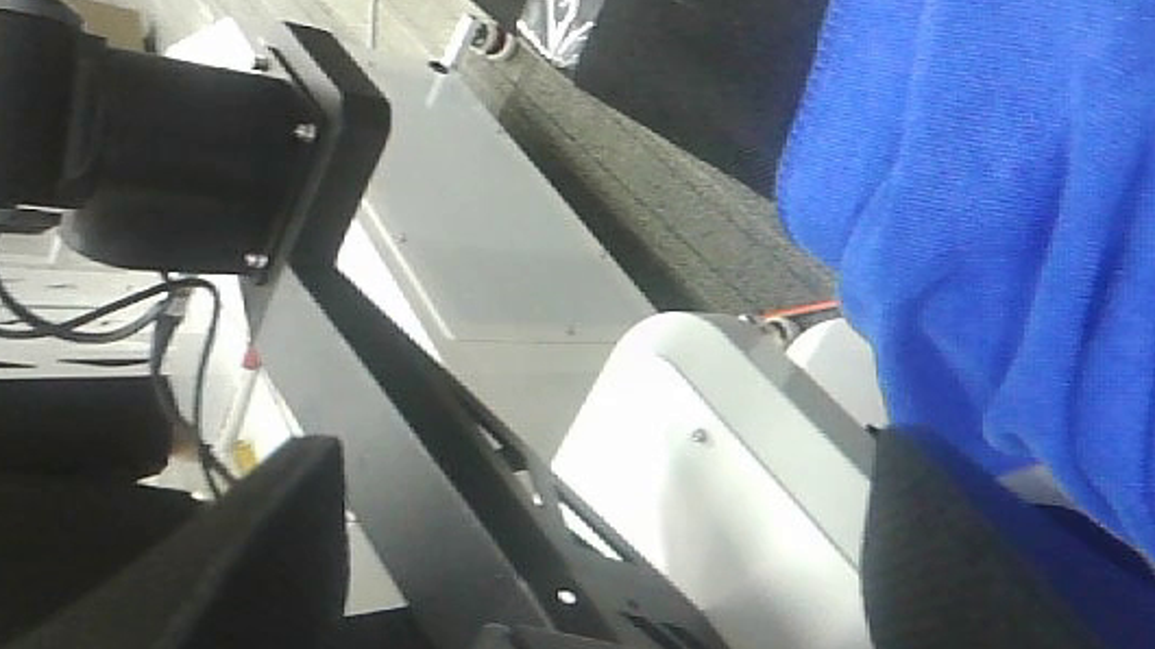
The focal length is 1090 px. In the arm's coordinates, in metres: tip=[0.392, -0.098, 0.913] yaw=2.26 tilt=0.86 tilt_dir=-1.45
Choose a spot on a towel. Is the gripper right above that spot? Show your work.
Towel: at (1079, 70)
Going straight down, the gripper lands at: (1119, 401)
Error right in the picture ≈ -0.007 m
Error up in the picture ≈ 0.075 m
Picture right, in the arm's axes = (cos(yaw), sin(yaw)) = (cos(2.26), sin(2.26)) = (-0.636, 0.772)
Picture up, in the arm's axes = (-sin(yaw), cos(yaw)) = (-0.772, -0.636)
Move = error right * picture right + error up * picture up = -0.007 * (-0.636, 0.772) + 0.075 * (-0.772, -0.636) = (-0.053, -0.053) m
Target = tip + move = (0.392, -0.098) + (-0.053, -0.053) = (0.339, -0.151) m
Length of the move = sqrt((-0.053)^2 + (-0.053)^2) = 0.075 m
Lined up (within 0.02 m)? 0.075 >= 0.02, so no
